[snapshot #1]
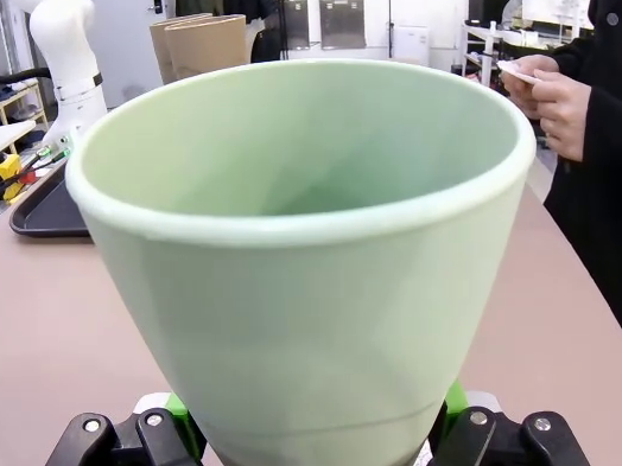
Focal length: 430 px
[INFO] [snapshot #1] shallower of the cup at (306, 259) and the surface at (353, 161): the cup at (306, 259)
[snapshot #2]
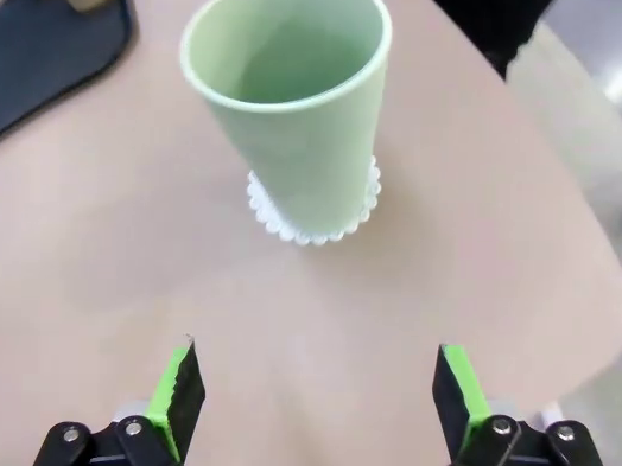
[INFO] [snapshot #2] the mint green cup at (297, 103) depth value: 14.8cm
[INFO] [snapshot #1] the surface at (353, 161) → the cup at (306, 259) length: 6.8cm
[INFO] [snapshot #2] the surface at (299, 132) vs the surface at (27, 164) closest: the surface at (299, 132)
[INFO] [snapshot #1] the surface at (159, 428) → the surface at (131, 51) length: 439.6cm
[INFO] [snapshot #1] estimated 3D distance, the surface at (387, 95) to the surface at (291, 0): 415.8cm
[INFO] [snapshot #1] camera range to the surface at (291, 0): 365.2cm
